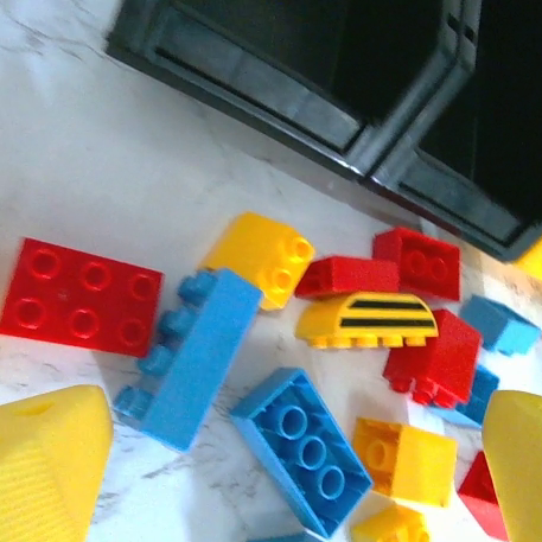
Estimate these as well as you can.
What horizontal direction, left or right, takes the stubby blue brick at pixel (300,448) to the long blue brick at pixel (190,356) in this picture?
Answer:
left
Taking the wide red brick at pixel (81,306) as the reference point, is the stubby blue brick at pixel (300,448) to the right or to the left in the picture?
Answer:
right
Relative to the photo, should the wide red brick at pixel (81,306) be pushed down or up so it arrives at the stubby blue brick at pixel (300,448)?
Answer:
down
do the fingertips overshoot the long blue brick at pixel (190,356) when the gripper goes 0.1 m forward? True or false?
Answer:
true
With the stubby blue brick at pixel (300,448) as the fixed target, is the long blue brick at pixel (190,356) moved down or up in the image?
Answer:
down
